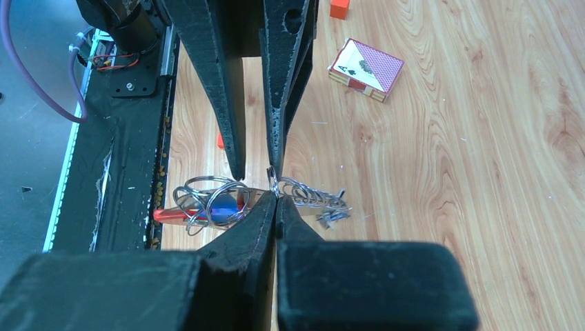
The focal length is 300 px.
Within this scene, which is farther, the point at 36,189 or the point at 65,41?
the point at 65,41

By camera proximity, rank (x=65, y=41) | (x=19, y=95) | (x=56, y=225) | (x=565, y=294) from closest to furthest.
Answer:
(x=565, y=294) < (x=56, y=225) < (x=19, y=95) < (x=65, y=41)

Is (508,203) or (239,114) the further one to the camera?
(508,203)

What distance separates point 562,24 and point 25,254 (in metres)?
0.838

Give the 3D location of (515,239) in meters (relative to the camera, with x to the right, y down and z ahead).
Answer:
(0.280, 0.094, 0.363)

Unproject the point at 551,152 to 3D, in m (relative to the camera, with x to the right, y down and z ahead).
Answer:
(0.356, -0.016, 0.398)

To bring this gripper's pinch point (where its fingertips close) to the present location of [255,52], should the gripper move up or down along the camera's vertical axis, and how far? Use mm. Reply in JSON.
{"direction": "up", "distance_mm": 82}

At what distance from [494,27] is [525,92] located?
121mm

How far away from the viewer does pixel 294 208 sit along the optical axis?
0.122 m

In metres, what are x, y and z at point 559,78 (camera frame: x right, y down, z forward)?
(0.399, -0.126, 0.434)

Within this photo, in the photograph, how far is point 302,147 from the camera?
40.9cm

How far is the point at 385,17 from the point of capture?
479 mm

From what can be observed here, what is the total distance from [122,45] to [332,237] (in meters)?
0.406

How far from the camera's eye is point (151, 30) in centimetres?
44.6

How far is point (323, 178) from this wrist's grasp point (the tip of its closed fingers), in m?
0.250

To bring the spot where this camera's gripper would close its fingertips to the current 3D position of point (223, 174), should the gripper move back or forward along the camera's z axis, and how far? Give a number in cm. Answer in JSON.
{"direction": "forward", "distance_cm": 25.0}

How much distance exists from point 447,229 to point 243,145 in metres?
0.322

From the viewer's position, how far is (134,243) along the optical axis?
0.373 m

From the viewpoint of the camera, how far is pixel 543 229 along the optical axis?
14.40 inches

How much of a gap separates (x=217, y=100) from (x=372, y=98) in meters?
0.339

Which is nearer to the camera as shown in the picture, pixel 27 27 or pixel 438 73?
pixel 438 73

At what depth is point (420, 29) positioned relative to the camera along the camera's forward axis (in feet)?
1.541

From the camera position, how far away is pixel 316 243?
0.035 meters

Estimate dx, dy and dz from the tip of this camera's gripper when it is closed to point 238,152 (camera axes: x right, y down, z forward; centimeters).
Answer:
(-2.0, -2.4, 0.1)

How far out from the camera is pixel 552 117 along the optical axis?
414 mm

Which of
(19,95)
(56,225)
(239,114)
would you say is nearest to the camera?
(239,114)

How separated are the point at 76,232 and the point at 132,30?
0.285 meters
